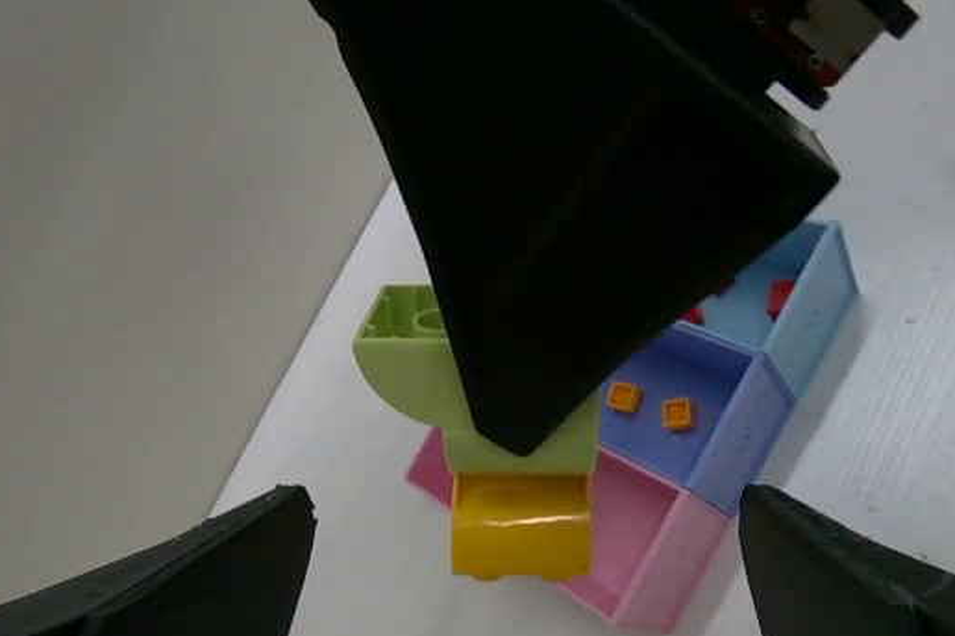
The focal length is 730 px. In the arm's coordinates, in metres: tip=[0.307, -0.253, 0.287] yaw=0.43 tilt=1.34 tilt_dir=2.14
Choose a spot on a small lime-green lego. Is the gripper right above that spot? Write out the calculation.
Small lime-green lego: pixel (404, 357)
Going straight down, the gripper lands at: (551, 516)
Gap right in the picture ~ -0.008 m
Gap up in the picture ~ 0.023 m
Picture right, in the arm's axes = (cos(yaw), sin(yaw)) = (cos(0.43), sin(0.43)) = (0.909, 0.417)
Picture up, in the arm's axes = (-sin(yaw), cos(yaw)) = (-0.417, 0.909)
Move = gap right * picture right + gap up * picture up = -0.008 * (0.909, 0.417) + 0.023 * (-0.417, 0.909) = (-0.017, 0.018) m
Target = tip + move = (0.307, -0.253) + (-0.017, 0.018) = (0.290, -0.235) m
Distance to move = sqrt((-0.017)**2 + 0.018**2) = 0.025 m
Lined up (within 0.02 m)? 0.025 >= 0.02, so no
